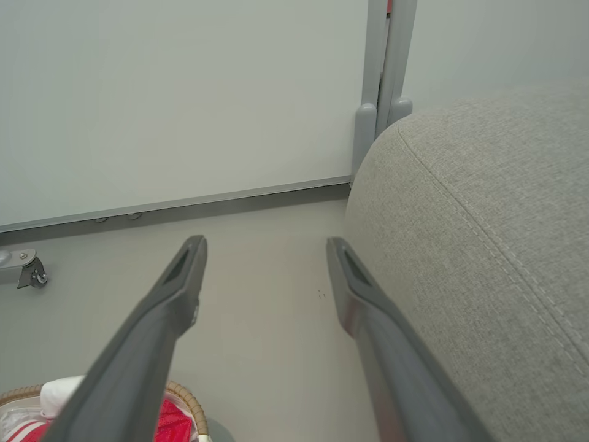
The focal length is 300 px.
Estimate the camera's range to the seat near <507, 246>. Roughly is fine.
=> About 200 mm
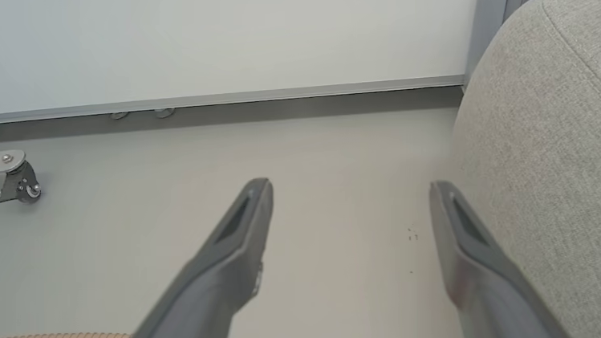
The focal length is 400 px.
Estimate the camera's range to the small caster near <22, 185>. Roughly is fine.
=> About 688 mm
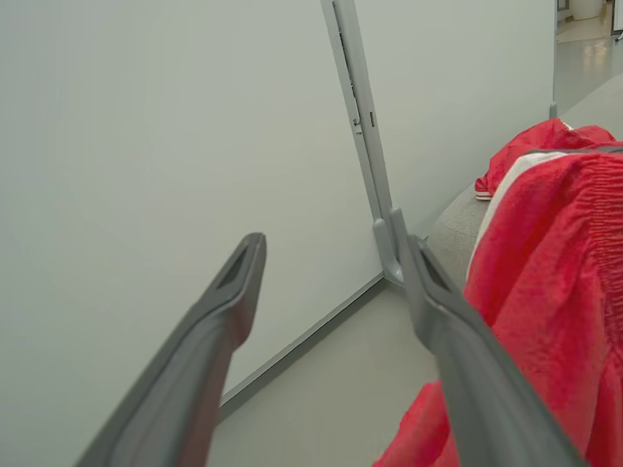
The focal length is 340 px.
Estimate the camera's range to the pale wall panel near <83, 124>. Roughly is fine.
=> About 517 mm
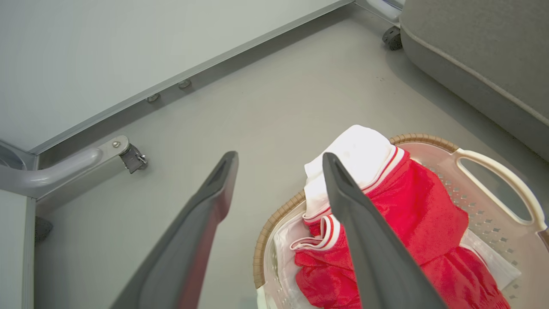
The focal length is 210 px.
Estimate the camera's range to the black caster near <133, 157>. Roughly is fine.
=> About 476 mm
